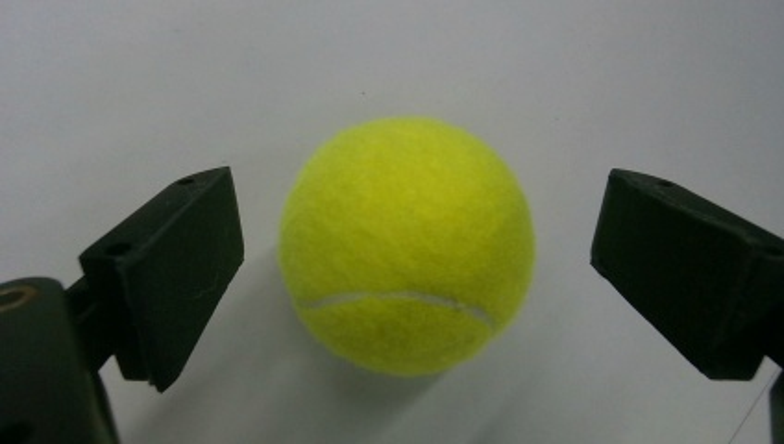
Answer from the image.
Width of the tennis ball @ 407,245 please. approximately 5.9 centimeters
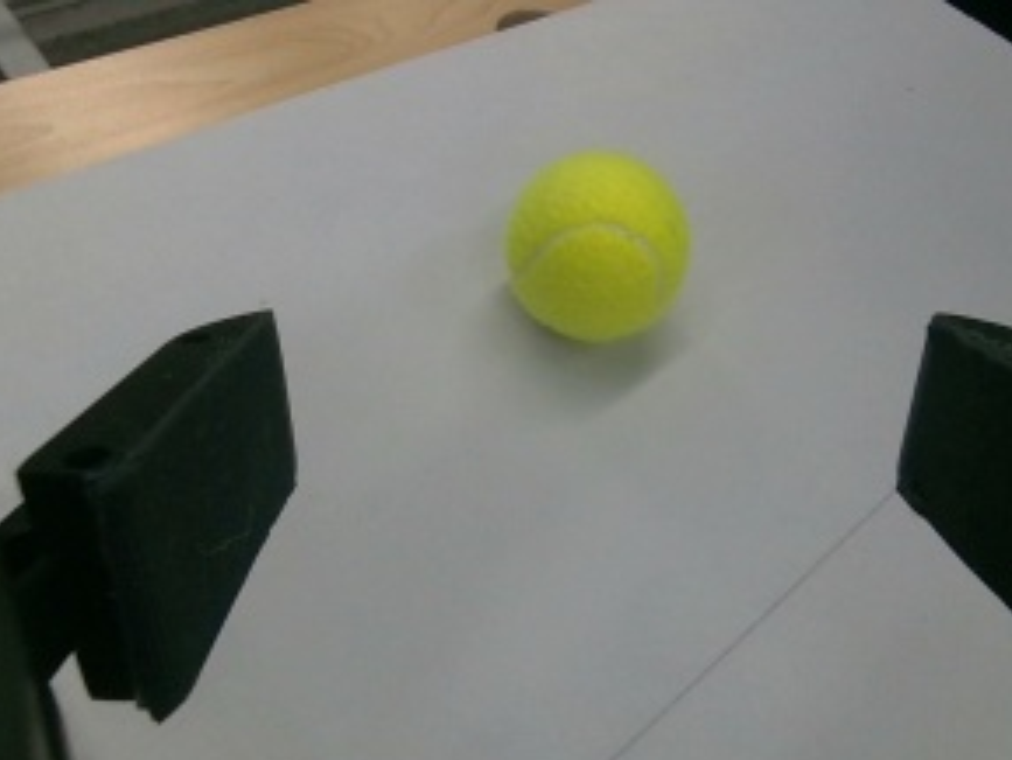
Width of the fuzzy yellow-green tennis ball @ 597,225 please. approximately 6.1 centimeters
